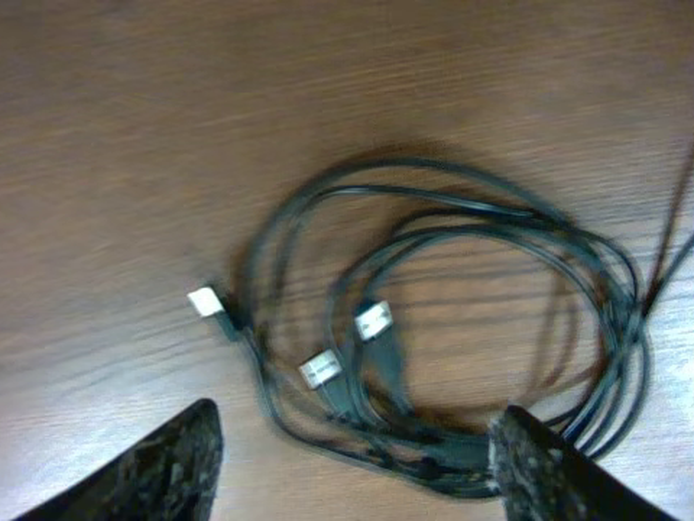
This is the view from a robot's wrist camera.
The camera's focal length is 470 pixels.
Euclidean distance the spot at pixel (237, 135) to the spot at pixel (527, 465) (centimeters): 16
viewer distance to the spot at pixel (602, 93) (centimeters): 17
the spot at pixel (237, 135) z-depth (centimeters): 19
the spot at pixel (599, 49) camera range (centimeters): 17
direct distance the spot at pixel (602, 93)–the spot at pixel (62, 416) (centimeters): 28
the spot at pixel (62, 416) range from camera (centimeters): 24
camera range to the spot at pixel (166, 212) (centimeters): 20
